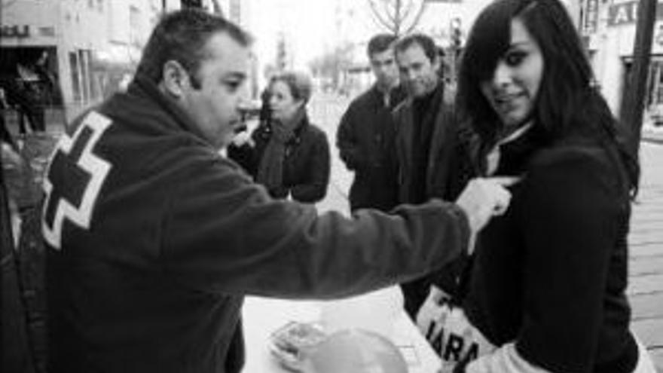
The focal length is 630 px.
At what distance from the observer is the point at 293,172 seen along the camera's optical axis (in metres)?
3.95

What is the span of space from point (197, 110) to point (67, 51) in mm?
897

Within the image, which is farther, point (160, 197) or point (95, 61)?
point (95, 61)

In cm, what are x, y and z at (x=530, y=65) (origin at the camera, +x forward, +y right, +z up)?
(144, 46, 28)

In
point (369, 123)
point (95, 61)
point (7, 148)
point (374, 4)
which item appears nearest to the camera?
point (7, 148)

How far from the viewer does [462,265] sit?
196cm

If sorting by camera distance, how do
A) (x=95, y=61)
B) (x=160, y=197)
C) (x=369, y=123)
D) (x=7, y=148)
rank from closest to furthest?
(x=160, y=197), (x=7, y=148), (x=95, y=61), (x=369, y=123)

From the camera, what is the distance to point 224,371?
1.54 m

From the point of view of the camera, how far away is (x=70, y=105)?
2.06m

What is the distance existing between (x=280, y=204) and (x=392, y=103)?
3.33 m

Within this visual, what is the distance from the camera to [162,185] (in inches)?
43.7

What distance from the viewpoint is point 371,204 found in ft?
14.3

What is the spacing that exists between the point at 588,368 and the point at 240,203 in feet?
2.65

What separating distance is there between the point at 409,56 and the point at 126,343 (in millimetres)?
2898

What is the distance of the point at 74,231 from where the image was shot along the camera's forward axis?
1.17m

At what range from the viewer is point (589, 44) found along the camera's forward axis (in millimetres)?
22172

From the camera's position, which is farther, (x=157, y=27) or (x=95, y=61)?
(x=95, y=61)

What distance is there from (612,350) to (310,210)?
30.8 inches

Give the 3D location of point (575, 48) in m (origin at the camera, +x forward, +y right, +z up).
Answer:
(1.44, 0.56, 0.31)

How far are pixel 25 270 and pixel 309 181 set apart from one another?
8.27ft

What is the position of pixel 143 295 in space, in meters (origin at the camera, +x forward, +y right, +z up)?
(1.18, -0.35, -0.20)

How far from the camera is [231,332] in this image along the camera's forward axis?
1.46 meters

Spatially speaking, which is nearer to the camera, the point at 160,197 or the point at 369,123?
the point at 160,197
